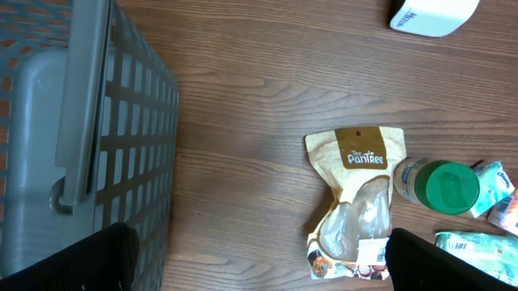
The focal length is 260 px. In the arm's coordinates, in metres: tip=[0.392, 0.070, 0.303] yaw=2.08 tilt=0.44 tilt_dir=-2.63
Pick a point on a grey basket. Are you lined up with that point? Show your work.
Grey basket: at (89, 93)
Spot straight below the gripper: (258, 165)
Offset right in the picture ≈ -0.088 m
Offset up in the picture ≈ 0.060 m
Picture right, in the arm's axes = (cos(yaw), sin(yaw)) = (cos(2.08), sin(2.08)) = (-0.487, 0.873)
Picture up, in the arm's axes = (-sin(yaw), cos(yaw)) = (-0.873, -0.487)
Move = offset right × picture right + offset up × picture up = -0.088 × (-0.487, 0.873) + 0.060 × (-0.873, -0.487) = (-0.010, -0.106) m
Goal = tip + move = (0.392, 0.070) + (-0.010, -0.106) = (0.382, -0.036) m
Length of the move = √((-0.010)² + (-0.106)²) = 0.106 m
Lined up (within 0.02 m)? 0.106 ≥ 0.02, so no
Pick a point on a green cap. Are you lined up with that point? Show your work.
Green cap: at (447, 180)
Spot straight below the gripper: (258, 165)
Offset right in the picture ≈ 0.231 m
Offset up in the picture ≈ -0.009 m
Picture right, in the arm's axes = (cos(yaw), sin(yaw)) = (cos(2.08), sin(2.08)) = (-0.487, 0.873)
Picture up, in the arm's axes = (-sin(yaw), cos(yaw)) = (-0.873, -0.487)
Move = offset right × picture right + offset up × picture up = 0.231 × (-0.487, 0.873) + (-0.009) × (-0.873, -0.487) = (-0.105, 0.206) m
Goal = tip + move = (0.392, 0.070) + (-0.105, 0.206) = (0.287, 0.276) m
Length of the move = √((-0.105)² + 0.206²) = 0.231 m
Lined up (within 0.02 m)? 0.231 ≥ 0.02, so no
